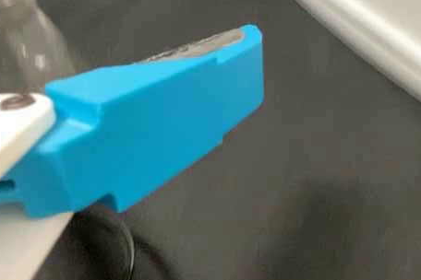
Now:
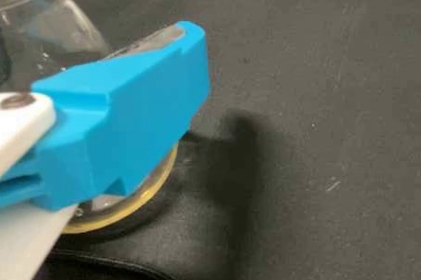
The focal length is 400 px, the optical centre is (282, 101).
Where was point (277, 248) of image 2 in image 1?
[200, 170]
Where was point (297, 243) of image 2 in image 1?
[213, 166]
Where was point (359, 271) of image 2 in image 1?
[253, 177]
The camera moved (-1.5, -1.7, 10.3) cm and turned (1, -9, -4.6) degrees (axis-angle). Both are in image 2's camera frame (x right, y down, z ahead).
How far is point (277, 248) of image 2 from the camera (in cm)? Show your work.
In image 1: (200, 170)
Lens distortion: small
Corrected for the turn = (200, 170) rotated by (-1, 9, 4.6) degrees = (258, 172)
Parallax in y = 172 − 248 = -76 px
Pixels from centre = 172 − 101 = 71 px
Depth = (focal length × move down − pixels from centre × move ahead) / parallax = (400 × (-1.7) − 71 × 10.3) / (-76) = (-680 − 731.3) / (-76) = -1411.3 / (-76) = 18.6 cm
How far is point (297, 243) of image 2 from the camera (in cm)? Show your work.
In image 1: (213, 166)
Lens distortion: small
Corrected for the turn = (213, 166) rotated by (-1, 9, 4.6) degrees = (271, 169)
Parallax in y = 169 − 243 = -74 px
Pixels from centre = 169 − 101 = 68 px
Depth = (focal length × move down − pixels from centre × move ahead) / parallax = (400 × (-1.7) − 68 × 10.3) / (-74) = (-680 − 700.4) / (-74) = -1380.4 / (-74) = 18.7 cm
